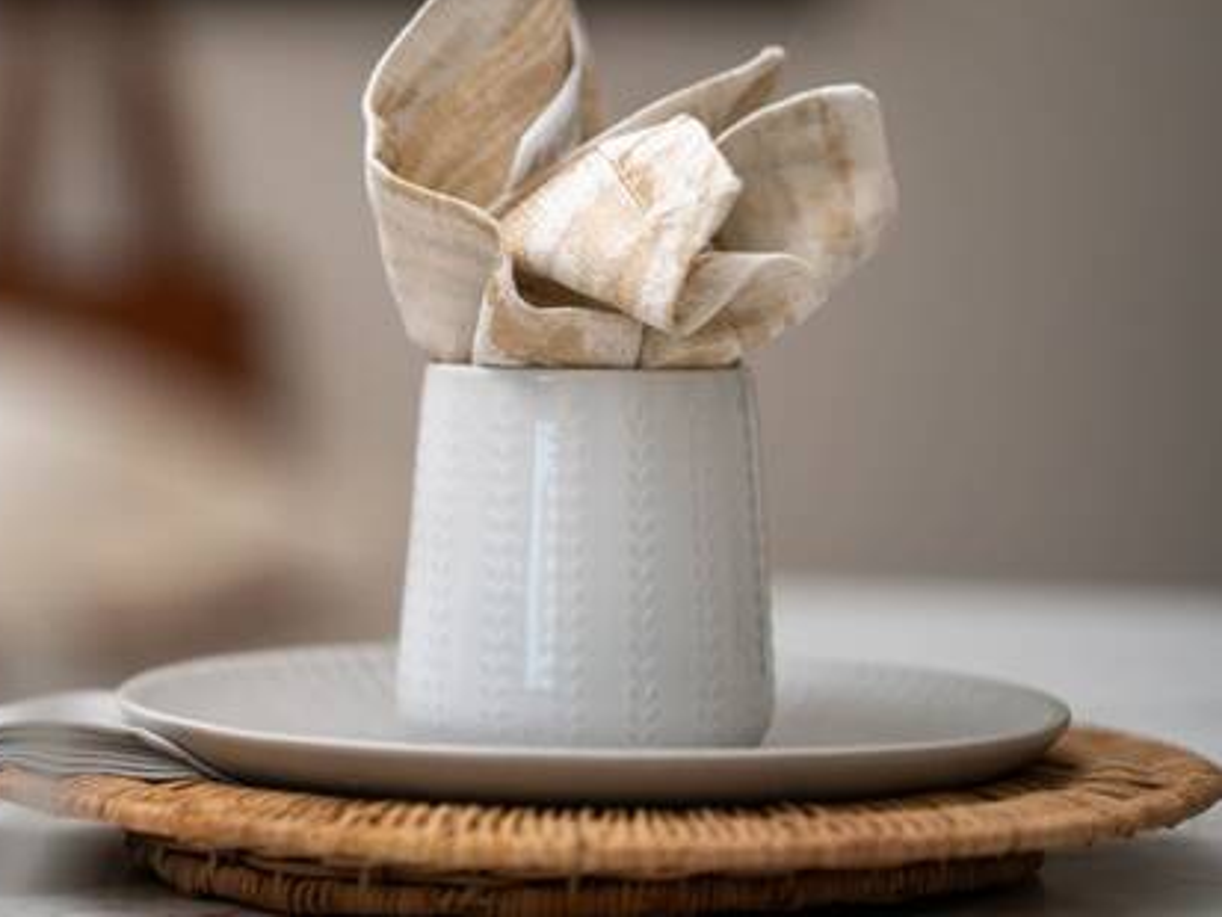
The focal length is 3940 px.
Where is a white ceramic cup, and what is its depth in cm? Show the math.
Pixel: (587, 560)
Edge pixels: (575, 371), (599, 743)
Apparent size = √((599 − 575)² + (743 − 371)²) = 373 px
Real size ≈ 8.4 cm
Distance = focal length × real size ÷ apparent size = 3940 × 8.4 ÷ 373 = 88.7 cm
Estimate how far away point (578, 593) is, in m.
0.89
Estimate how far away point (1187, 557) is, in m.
3.33
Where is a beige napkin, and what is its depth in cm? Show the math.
Pixel: (596, 193)
Edge pixels: (371, 87), (844, 276)
Apparent size = √((844 − 371)² + (276 − 87)²) = 509 px
Real size ≈ 11.6 cm
Distance = focal length × real size ÷ apparent size = 3940 × 11.6 ÷ 509 = 89.8 cm
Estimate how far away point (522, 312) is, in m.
0.88
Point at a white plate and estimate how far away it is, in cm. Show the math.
Pixel: (395, 761)
Edge pixels: (128, 717), (1042, 743)
Apparent size = √((1042 − 128)² + (743 − 717)²) = 914 px
Real size ≈ 20.6 cm
Distance = focal length × real size ÷ apparent size = 3940 × 20.6 ÷ 914 = 88.8 cm
